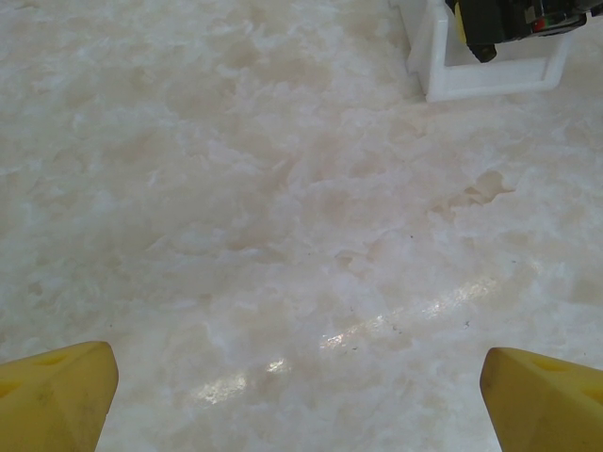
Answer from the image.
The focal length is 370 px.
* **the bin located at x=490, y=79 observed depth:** 0.330 meters.
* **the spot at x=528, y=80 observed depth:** 0.333 meters.
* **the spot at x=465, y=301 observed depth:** 0.307 meters.
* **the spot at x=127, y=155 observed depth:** 0.356 meters.
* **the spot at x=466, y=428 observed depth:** 0.278 meters.
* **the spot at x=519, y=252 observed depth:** 0.319 meters.
